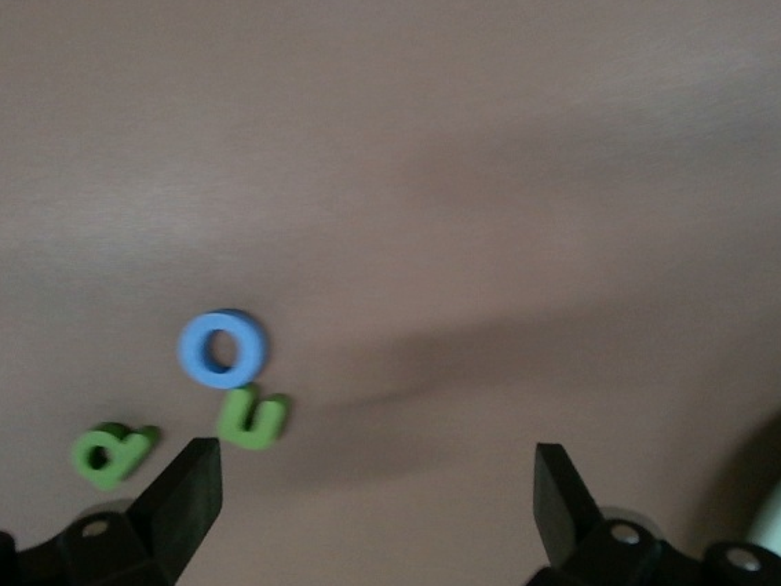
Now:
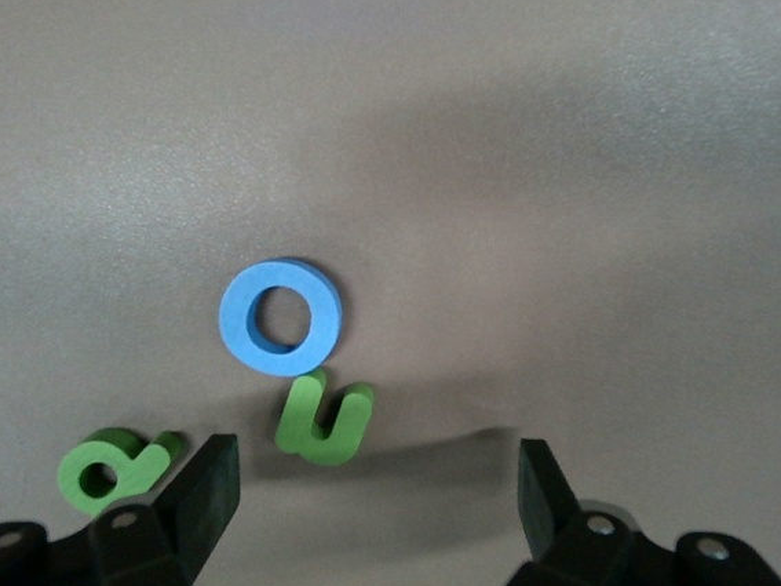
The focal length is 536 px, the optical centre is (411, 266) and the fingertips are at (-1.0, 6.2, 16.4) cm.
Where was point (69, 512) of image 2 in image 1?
[77, 481]
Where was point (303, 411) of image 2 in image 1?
[234, 412]
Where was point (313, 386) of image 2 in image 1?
[241, 396]
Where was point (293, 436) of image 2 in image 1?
[227, 429]
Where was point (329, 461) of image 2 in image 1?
[252, 445]
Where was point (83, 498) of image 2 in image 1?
[88, 470]
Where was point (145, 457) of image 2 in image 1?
[131, 442]
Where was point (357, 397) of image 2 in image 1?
[271, 404]
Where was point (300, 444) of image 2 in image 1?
[232, 434]
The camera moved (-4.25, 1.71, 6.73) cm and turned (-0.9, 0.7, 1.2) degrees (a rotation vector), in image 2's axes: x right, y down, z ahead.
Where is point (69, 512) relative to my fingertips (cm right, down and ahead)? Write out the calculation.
Same point in image 1: (77, 481)
Lens distortion: small
With the camera's turn undone = (77, 481) rotated by (0.9, -0.7, -1.2) degrees = (74, 480)
Parallax in y = 480 - 512 = -32 px
Pixels from centre = 480 - 266 = 214 px
Depth = (focal length × move down - pixels from centre × move ahead) / parallax = (536 × 1.71 - 214 × 6.73) / (-32) = (916.56 - 1440.22) / (-32) = -523.66 / (-32) = 16.4 cm
Right of the camera ≈ -10.7 cm
Down from the camera ≈ 7.6 cm
From the fingertips = (right, down, depth) - fingertips = (-10.7, 7.6, 16.4) - (-1.0, 6.2, 16.4) = (-9.7, 1.4, 0.0) cm
If I closed now, would that point be between the fingertips? no
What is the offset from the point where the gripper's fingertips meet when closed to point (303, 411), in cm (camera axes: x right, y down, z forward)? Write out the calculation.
Same point in image 1: (234, 412)
Lens distortion: small
With the camera's turn undone = (234, 412) rotated by (0.9, -0.7, -1.2) degrees = (230, 407)
Parallax in x = 230 - 303 = -73 px
Pixels from centre = 230 - 411 = -181 px
Depth = (focal length × move right - pixels from centre × move ahead) / parallax = (536 × (-4.25) - (-181) × 6.73) / (-73) = (-2278 - (-1218.13)) / (-73) = -1059.87 / (-73) = 14.5 cm
Right of the camera = (x - centre x) × depth / focal length = (303 - 411) × 14.5 / 536 = -2.9 cm
Down from the camera = (y - centre y) × depth / focal length = (411 - 266) × 14.5 / 536 = 3.9 cm
From the fingertips = (right, down, depth) - fingertips = (-2.9, 3.9, 14.5) - (-1.0, 6.2, 16.4) = (-1.9, -2.3, -1.9) cm
If I closed now, would that point be between the fingertips? no
